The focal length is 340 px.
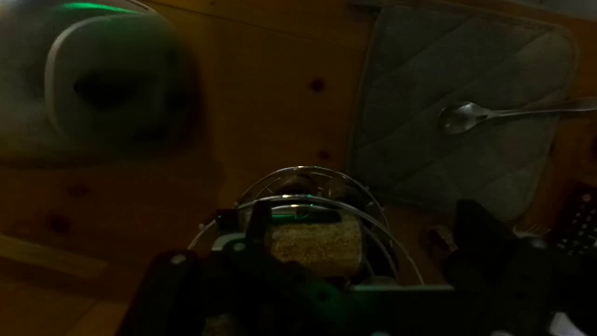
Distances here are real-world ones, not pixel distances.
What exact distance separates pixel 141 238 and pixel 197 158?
125 millimetres

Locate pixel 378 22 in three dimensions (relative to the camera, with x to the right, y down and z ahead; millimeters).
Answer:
(79, -151, 350)

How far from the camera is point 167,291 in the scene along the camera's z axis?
0.090 meters

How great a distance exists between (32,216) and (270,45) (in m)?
0.358

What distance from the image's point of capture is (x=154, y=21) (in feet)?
0.986

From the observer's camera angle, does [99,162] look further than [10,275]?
No

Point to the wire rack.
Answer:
(299, 197)

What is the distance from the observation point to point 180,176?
1.316ft

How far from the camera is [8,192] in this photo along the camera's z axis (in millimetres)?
419

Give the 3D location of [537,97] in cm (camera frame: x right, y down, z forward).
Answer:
(24.3, -7.4, 35.3)

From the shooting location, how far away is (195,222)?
1.345ft

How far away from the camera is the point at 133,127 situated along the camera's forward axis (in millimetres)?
279

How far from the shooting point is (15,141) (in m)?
0.221

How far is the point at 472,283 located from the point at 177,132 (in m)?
0.322

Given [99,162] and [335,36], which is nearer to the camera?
[99,162]

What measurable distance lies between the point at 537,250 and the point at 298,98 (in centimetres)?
29.4

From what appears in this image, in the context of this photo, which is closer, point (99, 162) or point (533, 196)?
point (99, 162)

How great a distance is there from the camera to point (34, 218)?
42.2cm
